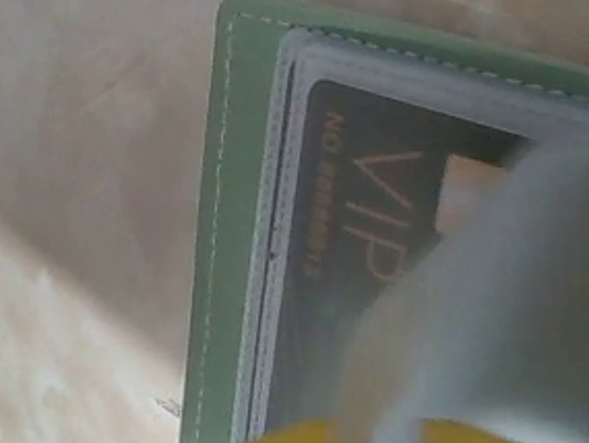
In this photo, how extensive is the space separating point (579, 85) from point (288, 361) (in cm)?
6.3

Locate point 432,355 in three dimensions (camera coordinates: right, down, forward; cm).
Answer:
(1.8, 1.7, 10.7)

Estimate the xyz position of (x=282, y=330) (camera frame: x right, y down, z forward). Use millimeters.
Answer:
(-2, 17, 131)

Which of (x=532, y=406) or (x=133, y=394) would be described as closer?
(x=532, y=406)

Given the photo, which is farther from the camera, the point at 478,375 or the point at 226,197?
the point at 226,197

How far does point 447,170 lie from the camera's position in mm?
104

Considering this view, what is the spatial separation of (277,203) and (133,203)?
0.048m

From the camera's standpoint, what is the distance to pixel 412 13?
0.114 metres

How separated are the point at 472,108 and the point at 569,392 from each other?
0.121ft

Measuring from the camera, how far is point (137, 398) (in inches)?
6.89

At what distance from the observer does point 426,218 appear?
0.108 m

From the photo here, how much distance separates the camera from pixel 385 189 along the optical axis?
0.111 meters

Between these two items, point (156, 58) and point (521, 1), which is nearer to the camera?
point (521, 1)

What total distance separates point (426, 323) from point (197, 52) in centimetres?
6.5

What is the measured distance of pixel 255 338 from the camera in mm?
138

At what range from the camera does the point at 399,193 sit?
0.109m

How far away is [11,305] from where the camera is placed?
0.656ft
